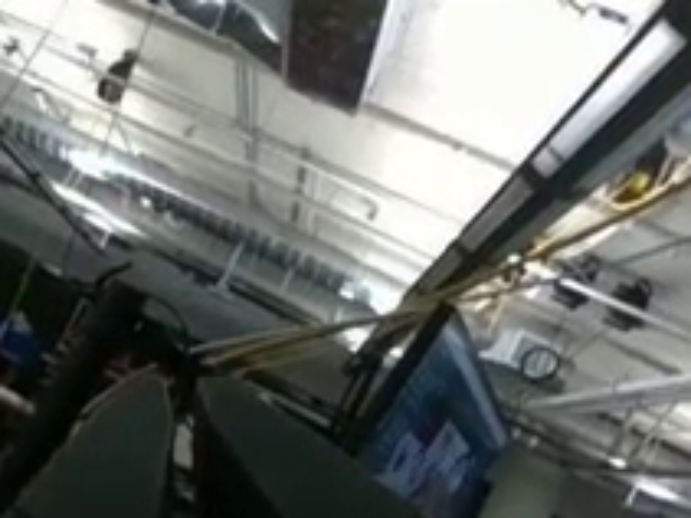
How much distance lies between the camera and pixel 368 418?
3.338 ft

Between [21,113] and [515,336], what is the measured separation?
2545 mm

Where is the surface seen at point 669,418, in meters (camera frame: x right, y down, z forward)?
(1.346, 0.683, 5.052)

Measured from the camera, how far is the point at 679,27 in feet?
6.65

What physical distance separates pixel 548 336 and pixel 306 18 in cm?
227.8

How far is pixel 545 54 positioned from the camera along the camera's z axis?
3.35m

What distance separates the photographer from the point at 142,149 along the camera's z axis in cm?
511.8

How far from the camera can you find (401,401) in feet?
3.37

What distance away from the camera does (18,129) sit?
5029 millimetres

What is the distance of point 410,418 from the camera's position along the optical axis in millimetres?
1073

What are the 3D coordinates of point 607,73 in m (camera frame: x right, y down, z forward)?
(0.524, -0.388, 2.391)

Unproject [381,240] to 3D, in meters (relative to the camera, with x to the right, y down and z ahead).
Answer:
(0.137, -0.084, 5.053)

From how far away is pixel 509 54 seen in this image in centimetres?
344.0

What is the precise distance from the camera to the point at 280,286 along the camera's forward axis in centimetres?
516.6
